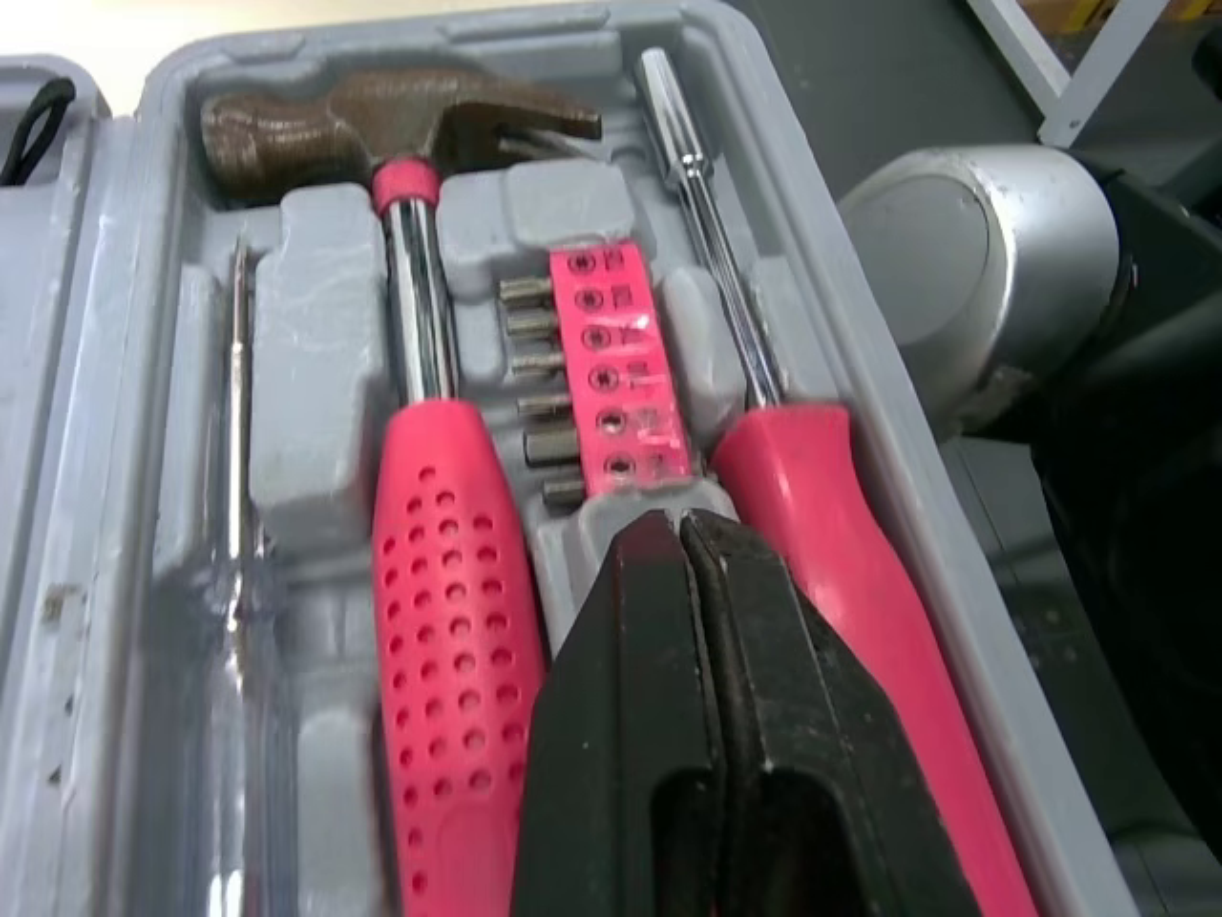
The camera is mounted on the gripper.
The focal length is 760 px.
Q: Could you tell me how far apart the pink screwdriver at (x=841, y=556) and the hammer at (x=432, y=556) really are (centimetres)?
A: 5.4 centimetres
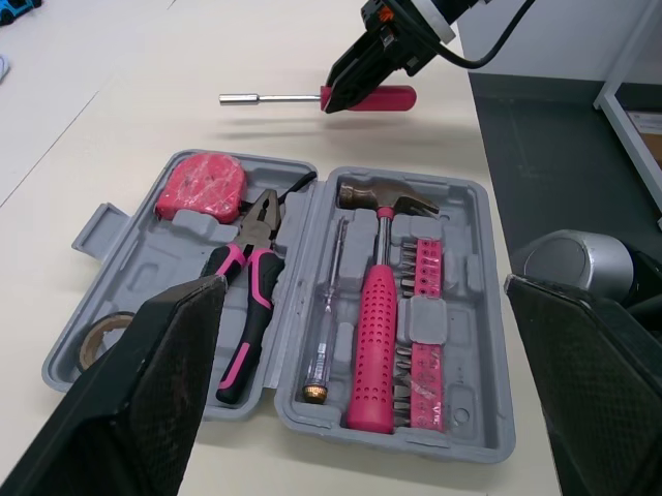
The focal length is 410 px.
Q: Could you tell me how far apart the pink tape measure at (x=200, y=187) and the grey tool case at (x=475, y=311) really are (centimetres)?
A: 20.8 centimetres
